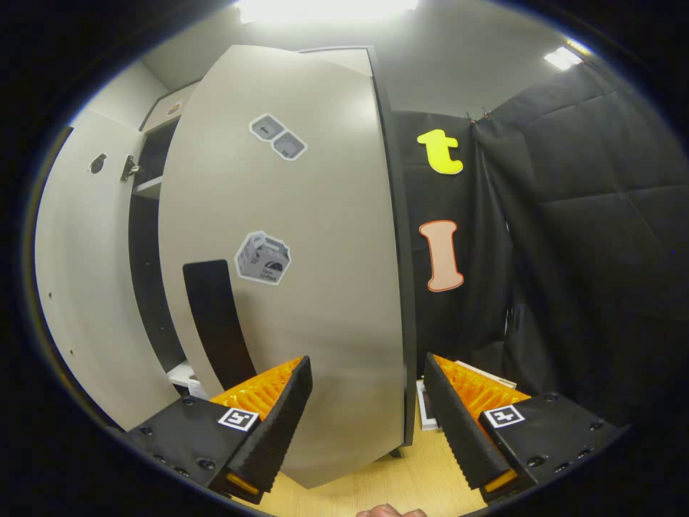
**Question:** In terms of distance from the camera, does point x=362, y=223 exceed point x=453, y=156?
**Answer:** No

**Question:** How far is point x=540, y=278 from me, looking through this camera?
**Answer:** The depth is 25.2 in.

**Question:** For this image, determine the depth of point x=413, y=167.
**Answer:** Around 34.2 in.

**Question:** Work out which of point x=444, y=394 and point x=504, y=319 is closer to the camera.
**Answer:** Point x=444, y=394, I think.

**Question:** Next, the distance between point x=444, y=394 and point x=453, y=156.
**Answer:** 45.0 in

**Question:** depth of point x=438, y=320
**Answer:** 31.7 in or so.

